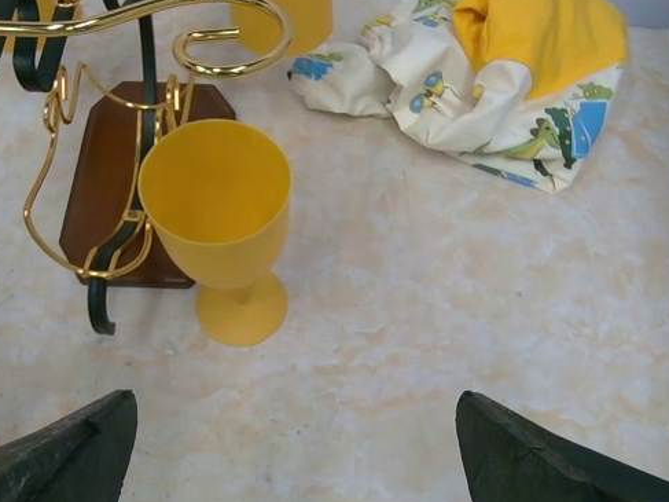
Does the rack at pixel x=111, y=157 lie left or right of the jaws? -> left
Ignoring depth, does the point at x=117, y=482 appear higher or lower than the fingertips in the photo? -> lower
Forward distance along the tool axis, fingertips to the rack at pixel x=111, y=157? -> roughly 34.3 centimeters
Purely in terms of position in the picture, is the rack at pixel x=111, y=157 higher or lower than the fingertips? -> higher
